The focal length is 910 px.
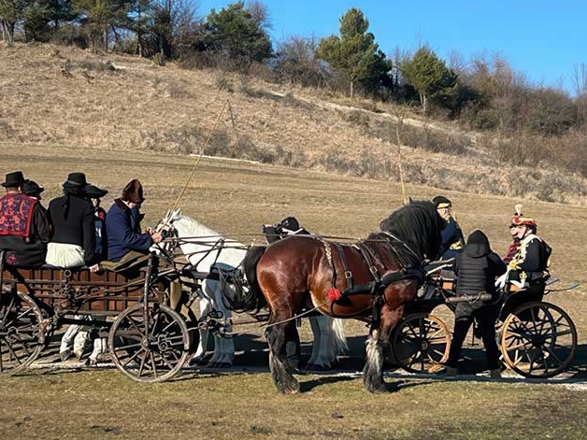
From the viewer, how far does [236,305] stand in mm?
9714

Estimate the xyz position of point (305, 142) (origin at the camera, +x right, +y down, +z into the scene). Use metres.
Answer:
(0.62, -4.18, 49.08)

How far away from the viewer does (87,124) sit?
46352 mm

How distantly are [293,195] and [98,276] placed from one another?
21812 mm

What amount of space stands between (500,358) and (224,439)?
5201mm

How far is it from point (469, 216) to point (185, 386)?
21567 millimetres

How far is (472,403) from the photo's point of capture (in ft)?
30.3

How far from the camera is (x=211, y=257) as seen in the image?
11.6m

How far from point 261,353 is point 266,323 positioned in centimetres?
299

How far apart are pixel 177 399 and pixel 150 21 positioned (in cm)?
7105

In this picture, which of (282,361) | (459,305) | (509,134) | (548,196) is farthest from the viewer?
(509,134)

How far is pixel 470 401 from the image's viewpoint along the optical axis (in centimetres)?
932

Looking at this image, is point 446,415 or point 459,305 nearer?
point 446,415

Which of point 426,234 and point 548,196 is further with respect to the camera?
point 548,196

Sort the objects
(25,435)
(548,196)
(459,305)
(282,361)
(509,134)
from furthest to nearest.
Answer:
(509,134)
(548,196)
(459,305)
(282,361)
(25,435)

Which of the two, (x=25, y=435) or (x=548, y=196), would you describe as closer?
(x=25, y=435)

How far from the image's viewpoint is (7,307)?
962cm

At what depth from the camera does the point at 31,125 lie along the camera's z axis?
44388mm

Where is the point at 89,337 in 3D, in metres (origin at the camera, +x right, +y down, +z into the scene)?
(-2.52, 1.46, 11.14)

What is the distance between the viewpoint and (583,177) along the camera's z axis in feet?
174

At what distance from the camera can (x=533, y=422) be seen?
8540 mm

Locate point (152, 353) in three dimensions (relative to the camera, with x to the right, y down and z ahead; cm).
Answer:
(-152, 144, 974)

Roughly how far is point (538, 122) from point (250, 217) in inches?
2136
